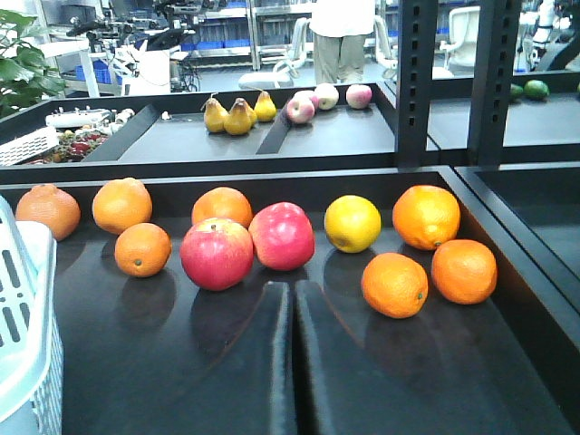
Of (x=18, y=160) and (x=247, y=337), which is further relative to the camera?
(x=18, y=160)

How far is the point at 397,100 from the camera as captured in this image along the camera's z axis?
781mm

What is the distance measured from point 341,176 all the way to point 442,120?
0.63 m

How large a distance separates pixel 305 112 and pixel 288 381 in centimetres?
125.1

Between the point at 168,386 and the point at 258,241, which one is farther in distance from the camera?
the point at 258,241

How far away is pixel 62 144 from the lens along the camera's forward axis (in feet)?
4.00

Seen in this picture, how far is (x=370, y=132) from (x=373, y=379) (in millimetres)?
1209

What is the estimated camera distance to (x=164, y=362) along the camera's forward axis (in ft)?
1.63

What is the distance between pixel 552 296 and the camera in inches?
17.81

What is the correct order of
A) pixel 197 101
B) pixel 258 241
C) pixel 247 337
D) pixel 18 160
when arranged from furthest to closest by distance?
pixel 197 101 → pixel 18 160 → pixel 258 241 → pixel 247 337

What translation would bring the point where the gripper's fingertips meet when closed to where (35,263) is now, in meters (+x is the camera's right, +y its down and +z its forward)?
(-0.228, 0.022, 0.286)

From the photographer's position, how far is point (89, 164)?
93.1 cm

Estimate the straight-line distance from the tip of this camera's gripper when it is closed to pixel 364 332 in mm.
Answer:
419

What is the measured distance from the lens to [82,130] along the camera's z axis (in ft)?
4.25

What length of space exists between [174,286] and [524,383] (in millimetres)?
434

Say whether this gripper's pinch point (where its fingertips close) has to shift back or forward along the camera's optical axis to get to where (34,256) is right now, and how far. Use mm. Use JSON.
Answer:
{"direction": "forward", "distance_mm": 296}

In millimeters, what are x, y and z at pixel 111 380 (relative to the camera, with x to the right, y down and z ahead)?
(-188, 184, 476)

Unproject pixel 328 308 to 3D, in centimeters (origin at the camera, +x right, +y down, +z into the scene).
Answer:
(0.9, 2.3, 10.1)

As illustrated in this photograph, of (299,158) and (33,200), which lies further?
(299,158)

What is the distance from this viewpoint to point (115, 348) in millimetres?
521

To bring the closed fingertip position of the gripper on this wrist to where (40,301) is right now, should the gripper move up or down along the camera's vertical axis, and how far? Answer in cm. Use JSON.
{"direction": "down", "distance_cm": 4.5}

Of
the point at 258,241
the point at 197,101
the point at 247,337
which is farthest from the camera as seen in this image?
the point at 197,101

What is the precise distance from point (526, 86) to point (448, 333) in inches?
47.24

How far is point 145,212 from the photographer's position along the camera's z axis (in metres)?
0.76

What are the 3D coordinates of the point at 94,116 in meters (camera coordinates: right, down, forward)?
(-0.616, -0.280, 1.427)

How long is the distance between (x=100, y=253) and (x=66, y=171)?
0.29 metres

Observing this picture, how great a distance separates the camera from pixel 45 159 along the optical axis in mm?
1130
